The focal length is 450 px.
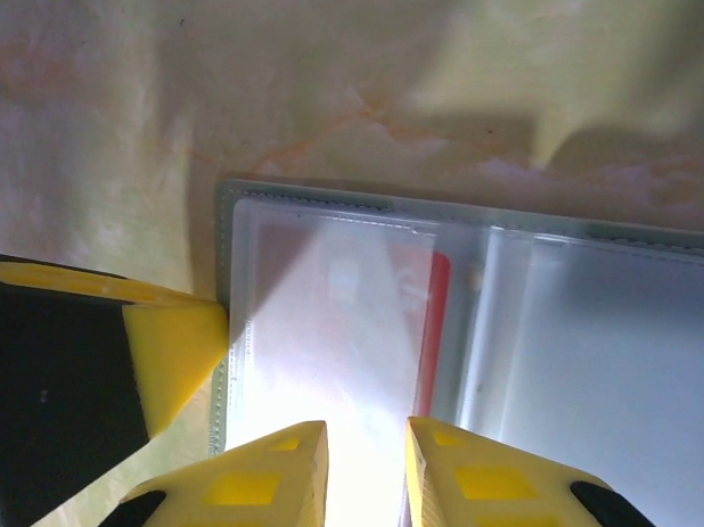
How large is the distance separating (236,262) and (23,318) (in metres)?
0.06

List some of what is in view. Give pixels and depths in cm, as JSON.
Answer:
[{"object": "red card", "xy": [433, 323], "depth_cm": 10.5}, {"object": "card holder", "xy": [595, 357], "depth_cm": 8.8}]

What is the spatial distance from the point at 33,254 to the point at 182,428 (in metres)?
0.11

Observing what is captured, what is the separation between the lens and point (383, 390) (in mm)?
117

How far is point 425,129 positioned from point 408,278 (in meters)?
0.04

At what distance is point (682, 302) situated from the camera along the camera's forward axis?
3.15 inches

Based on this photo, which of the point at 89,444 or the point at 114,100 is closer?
the point at 89,444

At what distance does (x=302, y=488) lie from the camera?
6.4cm

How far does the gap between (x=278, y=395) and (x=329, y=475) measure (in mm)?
28

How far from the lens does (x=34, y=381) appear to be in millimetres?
95

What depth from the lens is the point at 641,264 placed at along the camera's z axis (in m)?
0.08

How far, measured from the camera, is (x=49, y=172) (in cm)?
18.3

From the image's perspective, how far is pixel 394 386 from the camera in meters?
0.12

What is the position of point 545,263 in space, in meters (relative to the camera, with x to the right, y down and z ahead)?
(0.040, 0.000, 0.090)

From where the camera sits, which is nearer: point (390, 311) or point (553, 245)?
point (553, 245)

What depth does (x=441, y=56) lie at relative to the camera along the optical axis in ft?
0.33

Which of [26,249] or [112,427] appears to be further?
[26,249]

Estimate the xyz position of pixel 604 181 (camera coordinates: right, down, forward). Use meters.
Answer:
(0.052, -0.017, 0.090)
